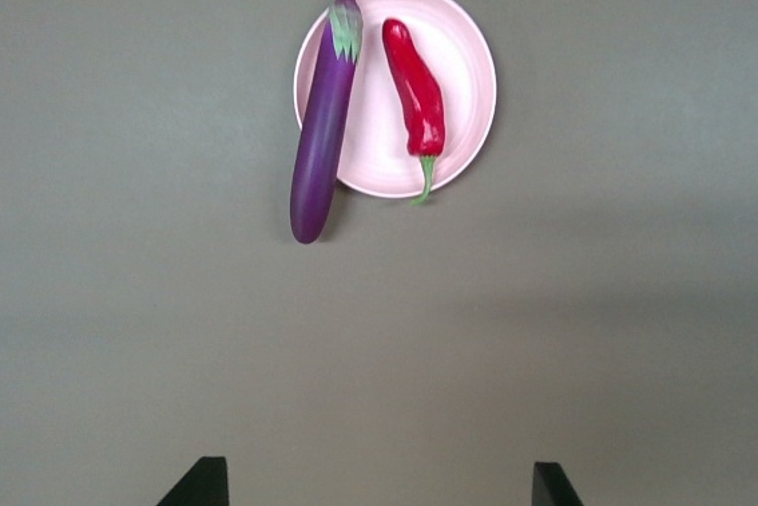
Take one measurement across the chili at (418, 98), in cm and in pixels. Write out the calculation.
Real span ≈ 13.8 cm
Edge pixels: (402, 22), (433, 168)
Span in the image = sqrt((433 - 402)^2 + (168 - 22)^2) = 149 px
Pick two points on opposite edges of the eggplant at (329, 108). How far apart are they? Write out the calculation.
Real span ≈ 3.7 cm
Edge pixels: (307, 104), (346, 112)
Span in the image = sqrt((346 - 307)^2 + (112 - 104)^2) = 40 px
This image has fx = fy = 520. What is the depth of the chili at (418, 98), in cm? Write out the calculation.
Distance = focal length * real span / span in the image = 520 * 13.8 / 149 = 48.2 cm
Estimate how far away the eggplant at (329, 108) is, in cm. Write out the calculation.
Distance = focal length * real span / span in the image = 520 * 3.7 / 40 = 48.1 cm
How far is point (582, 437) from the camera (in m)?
0.62
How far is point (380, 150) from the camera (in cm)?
53.8
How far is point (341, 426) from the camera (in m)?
0.62
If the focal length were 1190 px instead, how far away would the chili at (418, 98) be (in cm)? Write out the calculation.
Distance = focal length * real span / span in the image = 1190 * 13.8 / 149 = 110.2 cm
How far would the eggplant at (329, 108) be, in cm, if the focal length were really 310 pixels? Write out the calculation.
Distance = focal length * real span / span in the image = 310 * 3.7 / 40 = 28.7 cm
